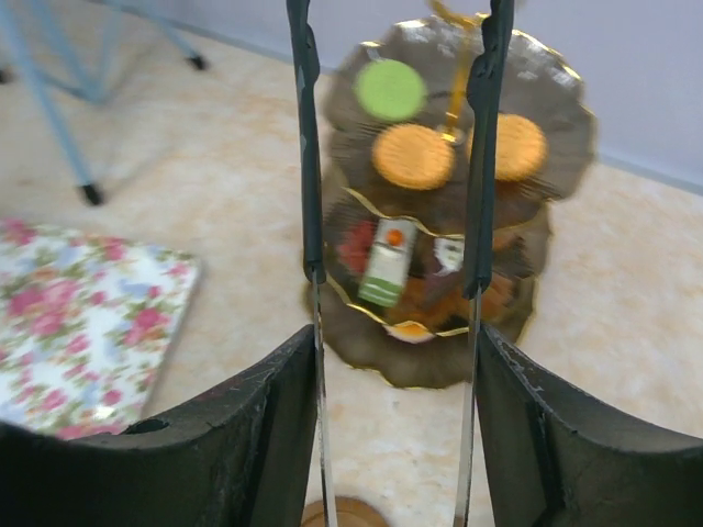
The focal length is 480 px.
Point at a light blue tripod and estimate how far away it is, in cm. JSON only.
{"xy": [86, 87], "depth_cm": 56.2}
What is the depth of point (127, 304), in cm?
48.1
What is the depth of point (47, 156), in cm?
56.2
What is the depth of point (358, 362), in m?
0.44
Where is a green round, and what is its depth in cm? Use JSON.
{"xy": [389, 87], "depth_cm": 31.4}
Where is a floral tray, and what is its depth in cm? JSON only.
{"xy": [66, 299], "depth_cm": 47.6}
